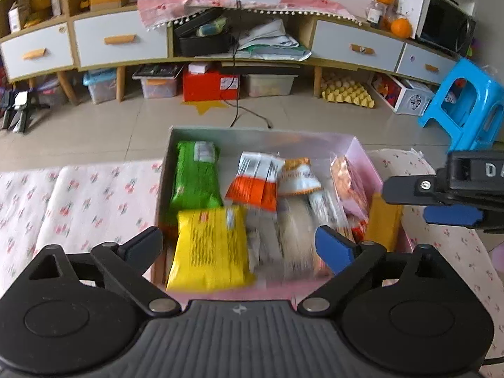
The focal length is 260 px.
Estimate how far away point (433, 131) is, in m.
1.10
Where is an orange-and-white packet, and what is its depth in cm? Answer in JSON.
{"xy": [257, 180], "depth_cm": 25.8}
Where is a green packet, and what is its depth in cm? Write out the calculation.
Position in the image: (195, 179)
Opposite edges: (175, 176), (217, 173)
Size in pixels = √((217 - 175)² + (176 - 173)²) = 42 px
Real size ≈ 4.3 cm
Distance from the camera = focal length · real size / size in pixels = 260 · 4.3 / 42 = 26.6 cm
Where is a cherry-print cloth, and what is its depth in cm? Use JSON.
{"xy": [84, 199], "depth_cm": 26.9}
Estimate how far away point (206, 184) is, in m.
0.24
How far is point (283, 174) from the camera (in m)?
0.29
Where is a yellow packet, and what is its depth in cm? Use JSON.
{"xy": [210, 247], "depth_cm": 18.1}
